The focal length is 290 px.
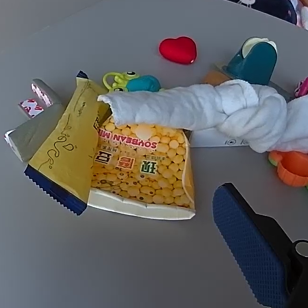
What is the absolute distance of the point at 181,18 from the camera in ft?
1.420

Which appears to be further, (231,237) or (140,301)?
(140,301)

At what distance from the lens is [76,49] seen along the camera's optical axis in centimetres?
34.1

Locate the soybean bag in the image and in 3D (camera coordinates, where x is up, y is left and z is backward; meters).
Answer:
(143, 170), at (-0.013, 0.008, -0.217)

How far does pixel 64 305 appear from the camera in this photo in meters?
0.158

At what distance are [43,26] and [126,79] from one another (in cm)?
20.6

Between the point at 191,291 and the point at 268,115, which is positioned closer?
the point at 191,291

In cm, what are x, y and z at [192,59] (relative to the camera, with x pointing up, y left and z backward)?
(11.0, -4.9, -33.1)

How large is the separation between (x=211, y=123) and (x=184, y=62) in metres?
0.147

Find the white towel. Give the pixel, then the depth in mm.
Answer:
(227, 115), 216 mm

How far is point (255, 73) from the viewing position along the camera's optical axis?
0.291 metres

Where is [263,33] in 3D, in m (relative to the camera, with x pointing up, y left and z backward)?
(0.191, -0.191, -0.433)

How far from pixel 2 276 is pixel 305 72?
1.410ft

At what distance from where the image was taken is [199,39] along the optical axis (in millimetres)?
391

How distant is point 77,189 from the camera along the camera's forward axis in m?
0.178

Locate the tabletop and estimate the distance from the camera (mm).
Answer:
(49,307), 155 mm

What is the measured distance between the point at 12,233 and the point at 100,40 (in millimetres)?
279

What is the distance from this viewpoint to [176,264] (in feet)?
0.615

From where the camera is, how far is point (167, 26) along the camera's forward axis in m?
0.405

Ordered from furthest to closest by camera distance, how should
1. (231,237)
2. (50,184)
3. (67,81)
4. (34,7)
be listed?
(34,7) → (67,81) → (50,184) → (231,237)
